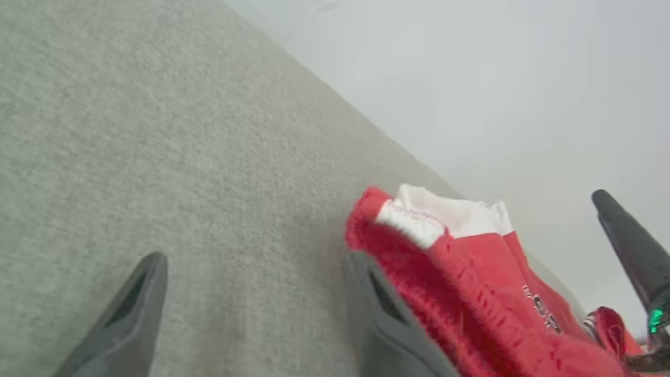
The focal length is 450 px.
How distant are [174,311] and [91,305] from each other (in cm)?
2.1

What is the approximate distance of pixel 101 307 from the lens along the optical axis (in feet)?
0.290

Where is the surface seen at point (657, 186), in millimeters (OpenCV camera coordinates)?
(516, -1, 807)

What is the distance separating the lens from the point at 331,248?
175 mm

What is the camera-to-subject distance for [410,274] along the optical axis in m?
0.143

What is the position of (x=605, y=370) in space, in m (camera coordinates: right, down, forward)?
(0.086, 0.059, 0.154)

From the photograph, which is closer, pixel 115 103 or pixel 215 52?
pixel 115 103

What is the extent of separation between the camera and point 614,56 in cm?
61.7

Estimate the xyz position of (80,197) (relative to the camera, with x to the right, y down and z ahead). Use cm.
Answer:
(-6.2, 0.2, 9.9)

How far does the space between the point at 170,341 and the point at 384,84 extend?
20.83 inches

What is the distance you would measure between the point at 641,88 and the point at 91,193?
2.403 feet

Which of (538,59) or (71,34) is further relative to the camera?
(538,59)

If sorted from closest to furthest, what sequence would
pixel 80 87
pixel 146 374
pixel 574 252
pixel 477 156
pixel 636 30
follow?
pixel 146 374 < pixel 80 87 < pixel 636 30 < pixel 477 156 < pixel 574 252

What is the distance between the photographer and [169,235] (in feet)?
0.376

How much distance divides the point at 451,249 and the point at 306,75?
17.6 centimetres

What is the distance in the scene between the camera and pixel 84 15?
0.460 feet

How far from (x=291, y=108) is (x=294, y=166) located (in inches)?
1.86

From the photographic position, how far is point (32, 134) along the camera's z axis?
0.323ft

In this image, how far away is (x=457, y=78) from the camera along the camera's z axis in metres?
0.601

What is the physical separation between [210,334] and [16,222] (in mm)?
53

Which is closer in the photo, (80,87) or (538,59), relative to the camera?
(80,87)

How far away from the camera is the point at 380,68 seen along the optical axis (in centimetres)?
57.2

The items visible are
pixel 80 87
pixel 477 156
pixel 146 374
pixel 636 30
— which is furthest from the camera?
pixel 477 156
